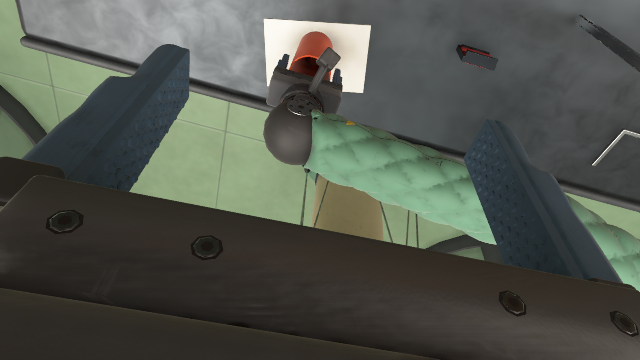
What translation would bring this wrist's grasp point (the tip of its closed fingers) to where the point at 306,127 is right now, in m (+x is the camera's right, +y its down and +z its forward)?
(-0.024, -0.039, 0.349)

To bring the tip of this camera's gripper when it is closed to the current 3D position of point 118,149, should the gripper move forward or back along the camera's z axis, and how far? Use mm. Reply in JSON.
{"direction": "back", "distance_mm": 55}

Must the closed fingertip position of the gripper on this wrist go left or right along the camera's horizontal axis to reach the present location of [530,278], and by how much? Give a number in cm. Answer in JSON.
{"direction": "right", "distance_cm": 3.1}

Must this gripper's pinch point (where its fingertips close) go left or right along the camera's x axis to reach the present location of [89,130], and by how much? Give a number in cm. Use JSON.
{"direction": "left", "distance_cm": 6.1}

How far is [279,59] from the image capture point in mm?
673

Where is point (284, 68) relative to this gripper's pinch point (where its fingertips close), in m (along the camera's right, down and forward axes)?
(-0.063, -0.149, 0.474)

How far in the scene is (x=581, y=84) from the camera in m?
0.73

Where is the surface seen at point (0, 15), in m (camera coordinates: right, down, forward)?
(-1.305, -0.672, 1.611)

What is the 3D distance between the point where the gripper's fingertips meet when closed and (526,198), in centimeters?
7.2

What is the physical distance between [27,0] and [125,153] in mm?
843

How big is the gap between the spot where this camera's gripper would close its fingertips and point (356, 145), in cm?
34.1

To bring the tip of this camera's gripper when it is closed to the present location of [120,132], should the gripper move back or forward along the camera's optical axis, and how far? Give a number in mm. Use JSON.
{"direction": "back", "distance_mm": 54}

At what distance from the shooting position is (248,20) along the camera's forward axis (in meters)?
0.70

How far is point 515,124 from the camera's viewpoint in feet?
2.60

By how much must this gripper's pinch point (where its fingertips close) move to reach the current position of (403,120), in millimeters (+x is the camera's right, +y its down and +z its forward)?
(164, -94, 657)

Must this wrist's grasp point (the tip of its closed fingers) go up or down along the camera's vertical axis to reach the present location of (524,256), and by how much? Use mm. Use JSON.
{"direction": "down", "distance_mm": 49}

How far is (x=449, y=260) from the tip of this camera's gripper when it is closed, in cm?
9.2

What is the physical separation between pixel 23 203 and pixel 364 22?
0.70 m

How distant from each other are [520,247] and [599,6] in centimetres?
73.0

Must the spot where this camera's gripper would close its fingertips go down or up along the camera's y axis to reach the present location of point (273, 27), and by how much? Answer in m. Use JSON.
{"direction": "up", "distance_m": 0.245}
